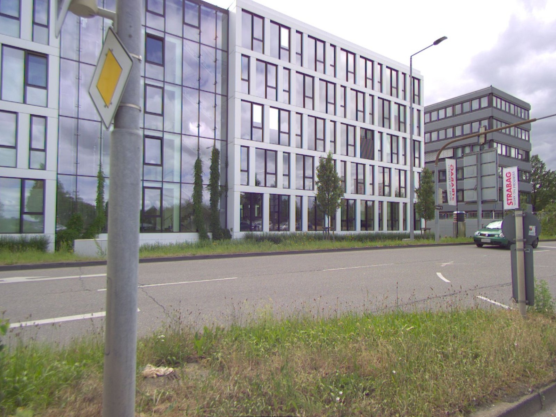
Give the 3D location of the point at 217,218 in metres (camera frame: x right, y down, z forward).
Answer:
(-4.67, 0.70, 26.33)

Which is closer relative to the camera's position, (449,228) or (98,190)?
(98,190)

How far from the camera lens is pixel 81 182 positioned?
23.9 m

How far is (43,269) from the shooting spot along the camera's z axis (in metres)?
8.64

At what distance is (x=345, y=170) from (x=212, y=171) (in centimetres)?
1357

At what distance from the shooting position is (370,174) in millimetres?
35793

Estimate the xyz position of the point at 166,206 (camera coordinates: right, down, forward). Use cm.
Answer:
(-913, -17, 2780)

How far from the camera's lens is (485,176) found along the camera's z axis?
74.7ft

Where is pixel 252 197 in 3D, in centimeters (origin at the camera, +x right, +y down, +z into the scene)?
(-246, -98, 3298)

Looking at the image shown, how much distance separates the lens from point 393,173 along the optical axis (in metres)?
37.5

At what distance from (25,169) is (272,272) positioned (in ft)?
57.6

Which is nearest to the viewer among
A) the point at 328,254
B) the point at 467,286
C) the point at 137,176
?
the point at 137,176

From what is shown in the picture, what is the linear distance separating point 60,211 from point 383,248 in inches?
828

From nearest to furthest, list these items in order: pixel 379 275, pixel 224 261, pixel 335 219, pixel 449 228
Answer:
pixel 379 275 < pixel 224 261 < pixel 335 219 < pixel 449 228

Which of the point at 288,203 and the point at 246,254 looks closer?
the point at 246,254

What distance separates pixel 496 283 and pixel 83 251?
475 inches

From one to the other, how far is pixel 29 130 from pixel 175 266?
1592cm

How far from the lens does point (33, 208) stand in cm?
1908

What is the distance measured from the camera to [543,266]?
36.3 ft

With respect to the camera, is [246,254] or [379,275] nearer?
[379,275]

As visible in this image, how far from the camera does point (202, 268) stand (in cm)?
929

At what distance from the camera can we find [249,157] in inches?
1070

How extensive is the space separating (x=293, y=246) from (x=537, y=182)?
87230mm
